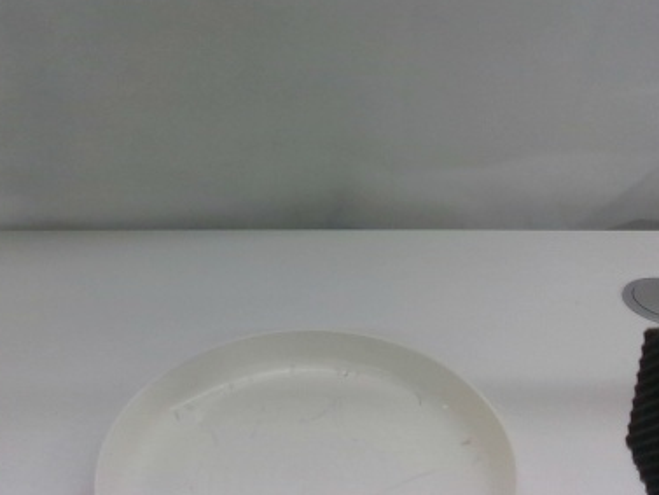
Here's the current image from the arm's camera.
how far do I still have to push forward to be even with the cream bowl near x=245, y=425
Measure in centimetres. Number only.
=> 22.5
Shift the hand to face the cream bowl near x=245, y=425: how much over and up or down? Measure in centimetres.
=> left by 2.3, then down by 17.5
